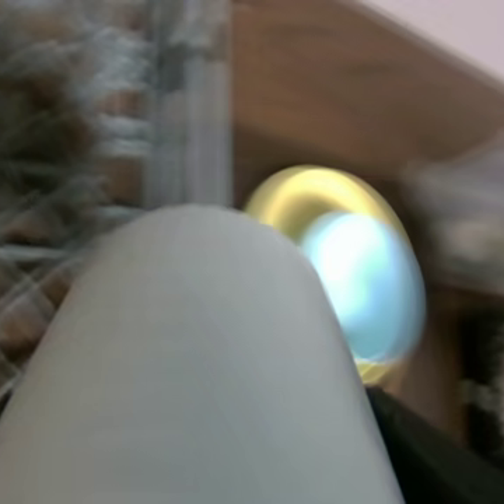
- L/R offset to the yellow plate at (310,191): Right: 110 millimeters
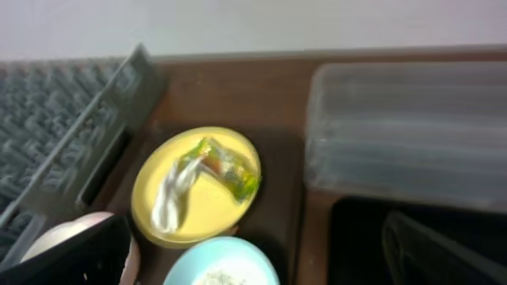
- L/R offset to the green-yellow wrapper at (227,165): Left: 36 millimeters
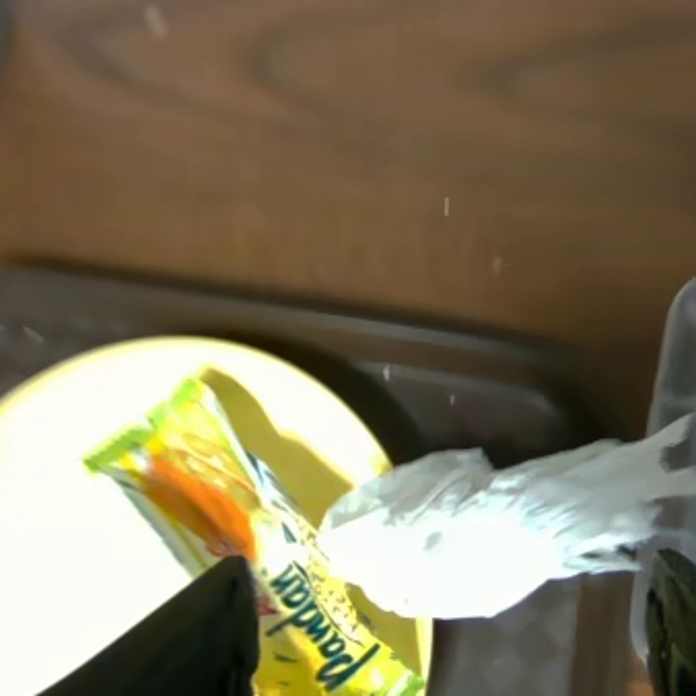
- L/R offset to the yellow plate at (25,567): Left: 145 millimeters
